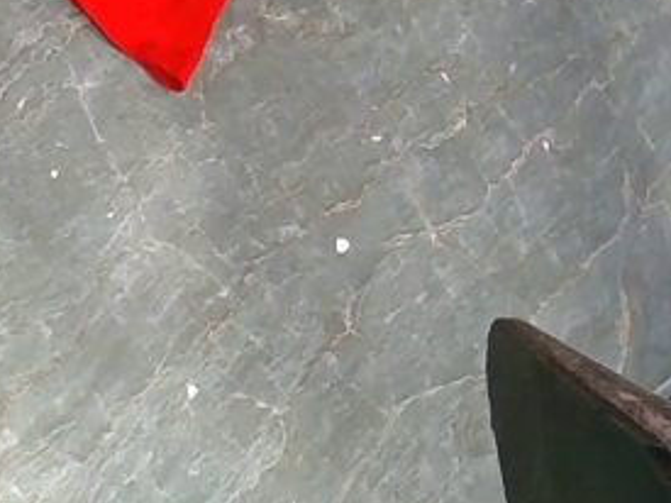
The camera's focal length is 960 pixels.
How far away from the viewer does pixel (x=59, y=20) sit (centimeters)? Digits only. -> 33.7
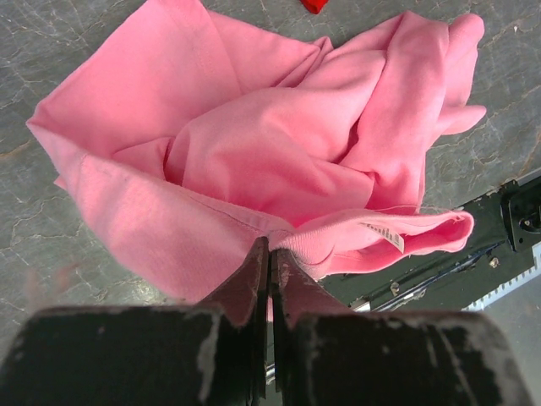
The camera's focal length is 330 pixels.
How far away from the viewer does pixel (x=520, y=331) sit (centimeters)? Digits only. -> 40.3
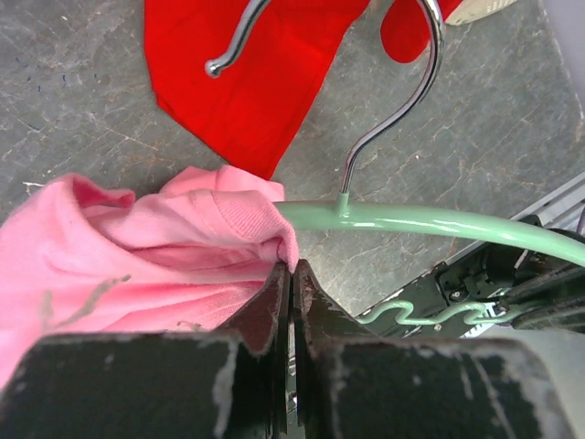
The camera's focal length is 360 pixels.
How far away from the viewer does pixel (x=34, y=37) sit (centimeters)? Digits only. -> 38.4
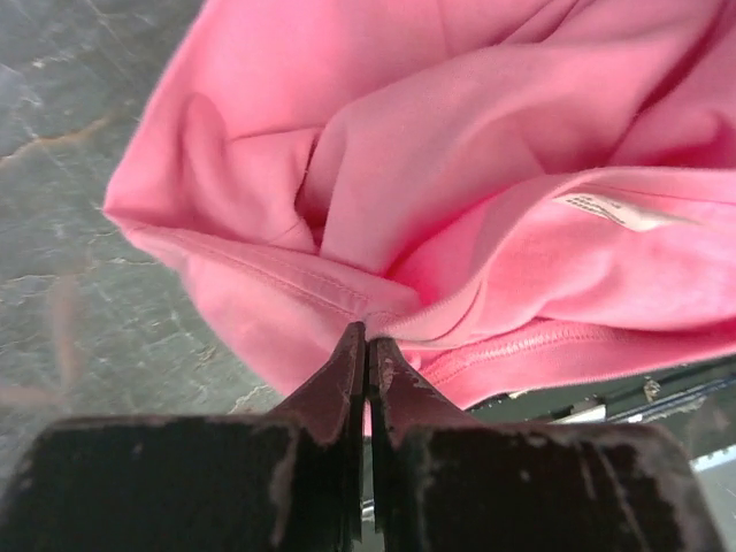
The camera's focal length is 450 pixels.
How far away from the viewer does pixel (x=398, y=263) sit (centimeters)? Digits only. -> 16.9
